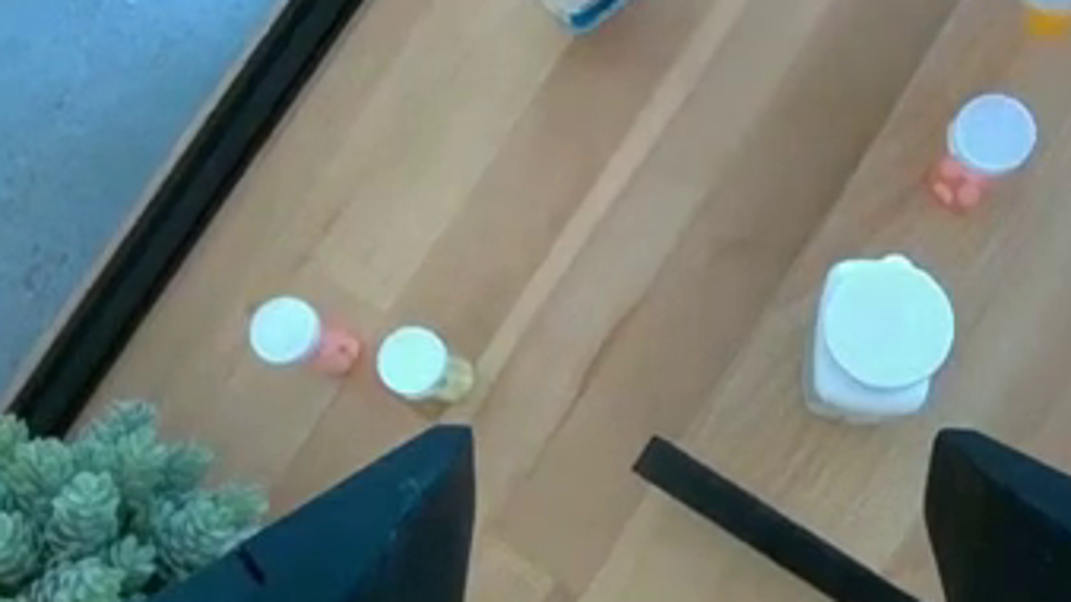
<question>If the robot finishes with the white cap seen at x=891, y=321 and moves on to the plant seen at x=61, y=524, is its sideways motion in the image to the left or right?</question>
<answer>left</answer>
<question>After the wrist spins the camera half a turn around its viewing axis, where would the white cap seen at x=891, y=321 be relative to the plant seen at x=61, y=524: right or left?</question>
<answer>left</answer>
